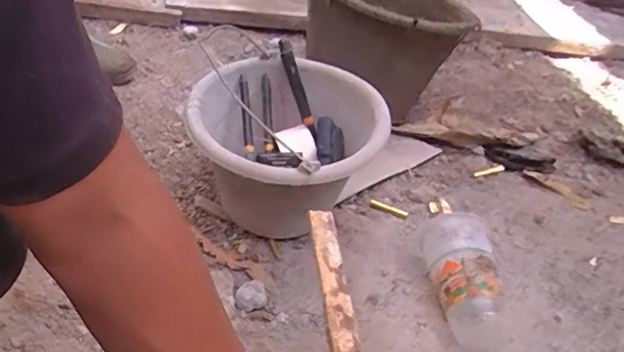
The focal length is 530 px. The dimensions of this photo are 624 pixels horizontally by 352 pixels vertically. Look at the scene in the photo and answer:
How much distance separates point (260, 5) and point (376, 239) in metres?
0.745

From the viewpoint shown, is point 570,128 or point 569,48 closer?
point 570,128

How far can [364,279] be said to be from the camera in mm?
677

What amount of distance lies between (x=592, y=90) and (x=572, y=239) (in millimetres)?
591

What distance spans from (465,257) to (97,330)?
49.1 centimetres

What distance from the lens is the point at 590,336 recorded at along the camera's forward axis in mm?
709

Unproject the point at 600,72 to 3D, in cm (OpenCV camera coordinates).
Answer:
(63.8, -22.5, 136.2)

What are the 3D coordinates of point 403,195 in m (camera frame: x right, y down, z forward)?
(0.136, 0.033, 0.859)

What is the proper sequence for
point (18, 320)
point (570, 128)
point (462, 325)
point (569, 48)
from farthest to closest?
point (569, 48), point (570, 128), point (462, 325), point (18, 320)

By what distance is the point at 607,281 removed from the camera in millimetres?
790

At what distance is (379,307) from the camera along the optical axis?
649mm

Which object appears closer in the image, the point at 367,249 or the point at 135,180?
the point at 135,180

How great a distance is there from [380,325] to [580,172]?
56.1cm

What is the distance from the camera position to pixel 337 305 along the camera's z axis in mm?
506

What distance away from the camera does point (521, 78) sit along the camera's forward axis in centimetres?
128.7

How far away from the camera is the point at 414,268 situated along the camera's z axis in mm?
721

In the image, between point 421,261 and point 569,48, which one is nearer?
point 421,261

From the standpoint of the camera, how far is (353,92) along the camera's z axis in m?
0.738

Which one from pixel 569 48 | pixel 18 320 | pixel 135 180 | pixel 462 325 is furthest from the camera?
pixel 569 48

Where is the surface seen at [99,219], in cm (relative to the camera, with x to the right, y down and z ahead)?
(-10.8, 2.2, 25.4)

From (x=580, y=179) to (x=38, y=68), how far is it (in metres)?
0.958

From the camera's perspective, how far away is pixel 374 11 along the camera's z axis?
0.857 meters

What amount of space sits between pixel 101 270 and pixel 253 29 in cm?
106.3
